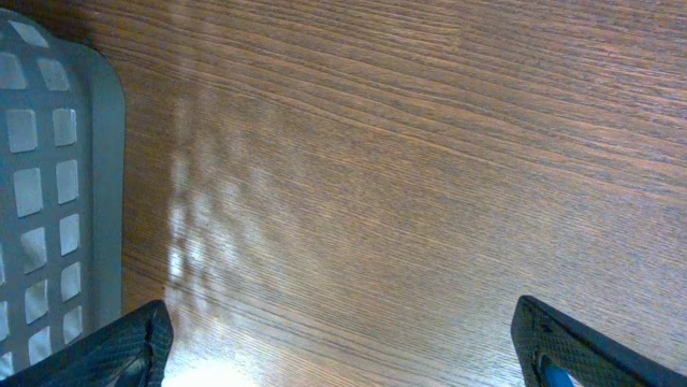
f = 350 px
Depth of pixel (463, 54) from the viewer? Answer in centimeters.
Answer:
approximately 17.6 centimeters
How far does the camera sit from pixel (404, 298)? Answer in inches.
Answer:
approximately 8.7 inches
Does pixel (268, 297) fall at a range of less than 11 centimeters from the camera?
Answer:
no
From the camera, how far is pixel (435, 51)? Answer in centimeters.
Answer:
approximately 17.9 centimeters
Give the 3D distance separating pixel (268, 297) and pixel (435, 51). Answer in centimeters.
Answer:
approximately 19.4 centimeters
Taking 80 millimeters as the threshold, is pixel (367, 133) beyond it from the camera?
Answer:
yes
